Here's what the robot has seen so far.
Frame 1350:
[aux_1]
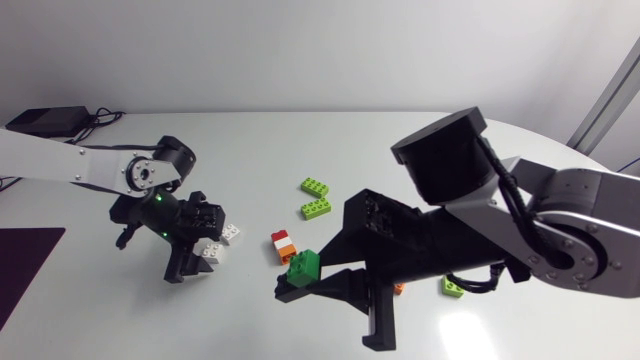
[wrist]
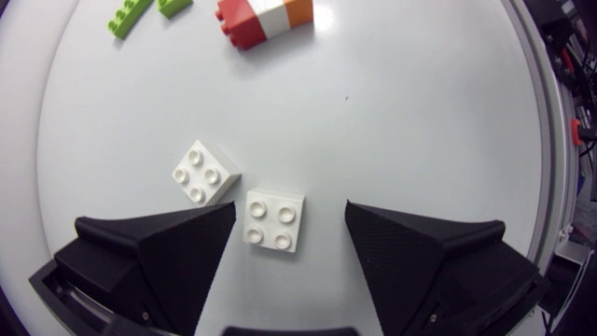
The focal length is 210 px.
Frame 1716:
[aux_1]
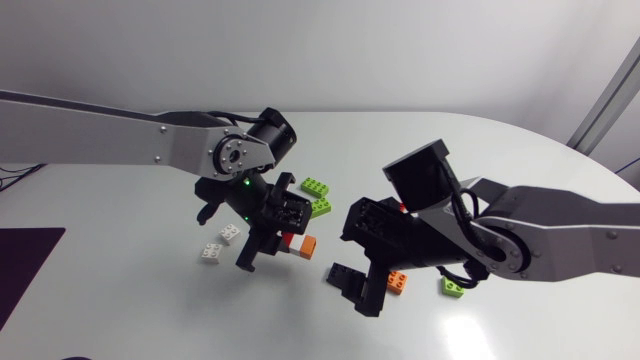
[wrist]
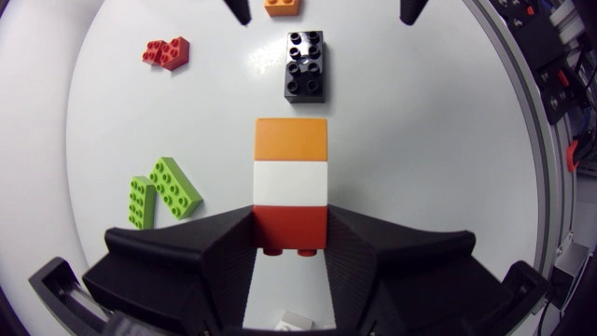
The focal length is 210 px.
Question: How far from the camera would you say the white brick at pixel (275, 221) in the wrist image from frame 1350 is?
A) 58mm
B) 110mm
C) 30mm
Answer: B)

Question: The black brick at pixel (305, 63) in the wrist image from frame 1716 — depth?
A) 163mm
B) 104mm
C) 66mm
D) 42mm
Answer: A)

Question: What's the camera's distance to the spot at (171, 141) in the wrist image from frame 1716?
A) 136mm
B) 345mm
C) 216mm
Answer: C)

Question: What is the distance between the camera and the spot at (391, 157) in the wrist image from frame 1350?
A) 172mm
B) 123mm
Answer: B)

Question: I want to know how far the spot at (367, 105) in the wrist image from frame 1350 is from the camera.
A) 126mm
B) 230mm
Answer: A)

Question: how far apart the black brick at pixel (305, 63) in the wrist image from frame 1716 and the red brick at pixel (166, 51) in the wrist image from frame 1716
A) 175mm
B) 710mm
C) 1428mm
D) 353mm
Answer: A)

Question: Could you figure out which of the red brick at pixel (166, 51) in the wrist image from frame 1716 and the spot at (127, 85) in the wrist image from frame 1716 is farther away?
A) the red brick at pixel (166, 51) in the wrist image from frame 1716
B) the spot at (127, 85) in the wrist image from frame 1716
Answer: B)

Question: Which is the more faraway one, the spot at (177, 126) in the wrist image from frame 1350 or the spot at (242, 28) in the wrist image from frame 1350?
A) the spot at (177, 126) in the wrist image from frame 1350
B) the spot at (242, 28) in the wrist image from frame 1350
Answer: A)

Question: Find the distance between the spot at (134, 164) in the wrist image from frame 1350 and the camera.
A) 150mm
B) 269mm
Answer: A)

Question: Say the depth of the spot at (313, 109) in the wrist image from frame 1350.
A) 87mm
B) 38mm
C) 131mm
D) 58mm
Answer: C)

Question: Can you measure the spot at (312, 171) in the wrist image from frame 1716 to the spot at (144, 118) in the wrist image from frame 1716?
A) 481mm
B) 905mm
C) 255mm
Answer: C)

